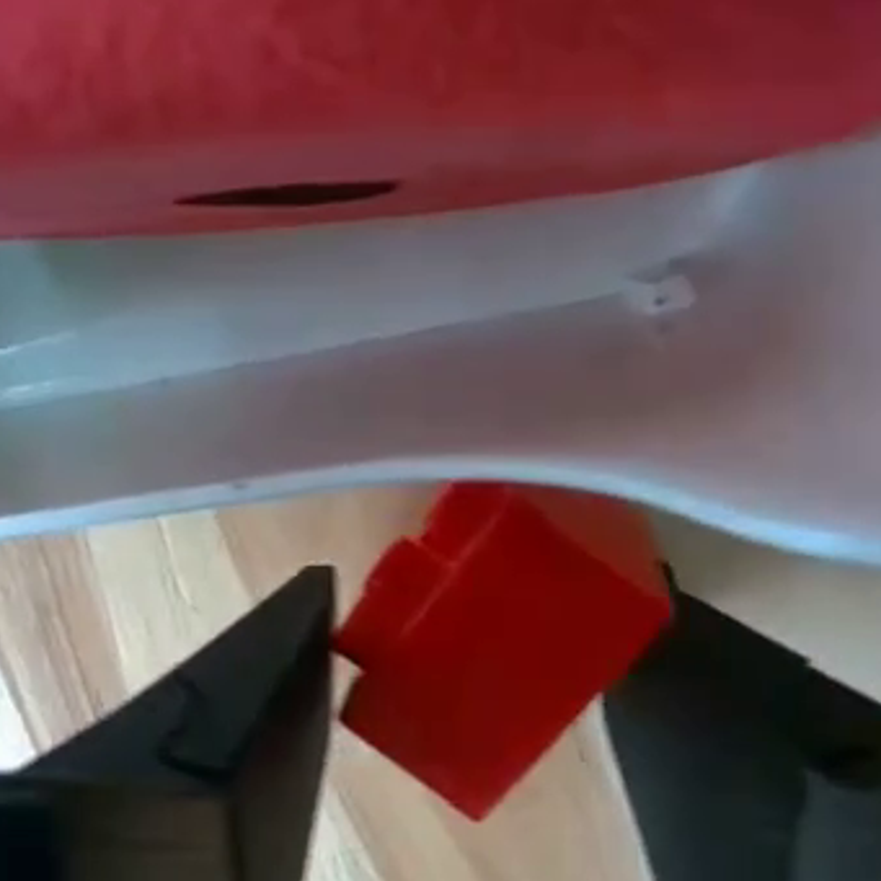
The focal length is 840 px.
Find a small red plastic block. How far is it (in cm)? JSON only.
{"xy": [492, 657], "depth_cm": 8.2}
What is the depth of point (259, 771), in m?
0.07
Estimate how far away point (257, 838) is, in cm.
6.6
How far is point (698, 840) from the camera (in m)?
0.08
